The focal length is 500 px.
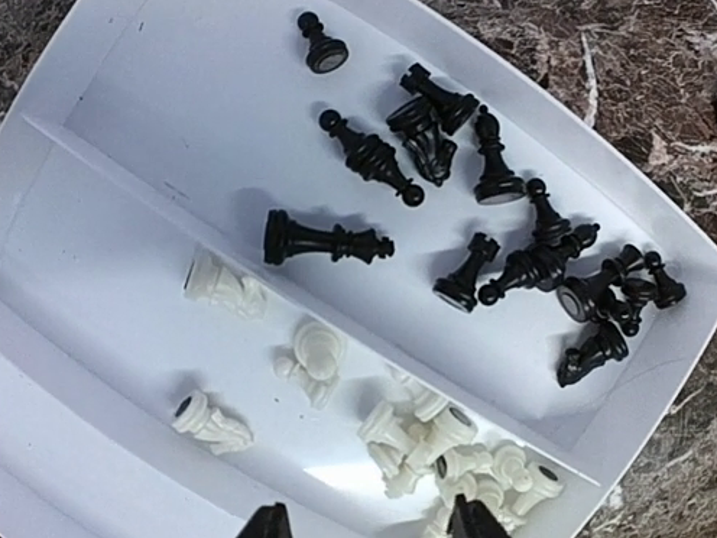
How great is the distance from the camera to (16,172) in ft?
0.518

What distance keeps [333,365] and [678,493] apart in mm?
202

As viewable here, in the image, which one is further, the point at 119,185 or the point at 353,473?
the point at 353,473

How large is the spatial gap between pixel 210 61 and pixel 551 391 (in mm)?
191

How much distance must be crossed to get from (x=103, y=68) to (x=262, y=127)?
0.239ft

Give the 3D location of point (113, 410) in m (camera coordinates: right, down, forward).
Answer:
(-0.095, 0.055, 0.172)

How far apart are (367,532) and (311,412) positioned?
0.063 m

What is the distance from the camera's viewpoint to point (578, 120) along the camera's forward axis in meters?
0.147

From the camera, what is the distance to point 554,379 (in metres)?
0.194

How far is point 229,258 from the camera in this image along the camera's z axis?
16.4 centimetres

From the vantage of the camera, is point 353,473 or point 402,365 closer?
point 402,365

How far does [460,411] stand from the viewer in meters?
0.184

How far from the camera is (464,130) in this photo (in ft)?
0.589

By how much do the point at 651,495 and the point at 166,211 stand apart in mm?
263

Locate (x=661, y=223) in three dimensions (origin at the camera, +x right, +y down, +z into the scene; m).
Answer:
(0.121, -0.018, 0.172)

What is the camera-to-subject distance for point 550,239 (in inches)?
7.03

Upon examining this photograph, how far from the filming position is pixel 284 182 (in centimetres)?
18.0

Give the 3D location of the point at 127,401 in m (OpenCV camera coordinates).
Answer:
(-0.093, 0.054, 0.182)

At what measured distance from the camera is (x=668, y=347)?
180 millimetres

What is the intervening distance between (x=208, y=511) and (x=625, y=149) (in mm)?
237
